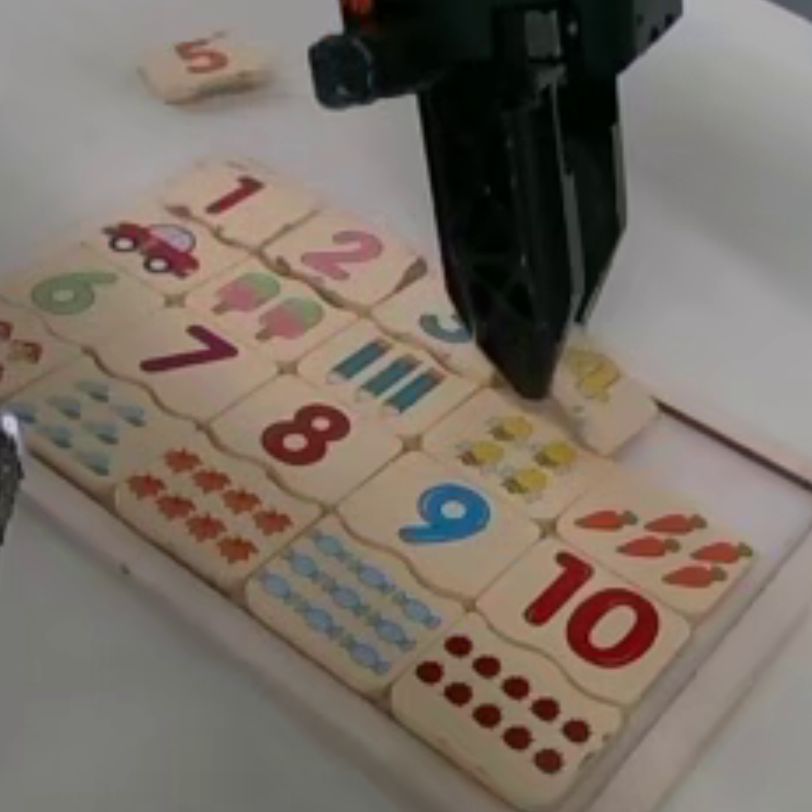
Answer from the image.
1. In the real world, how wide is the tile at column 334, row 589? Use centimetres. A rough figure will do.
3
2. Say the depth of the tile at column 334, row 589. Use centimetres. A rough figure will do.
27
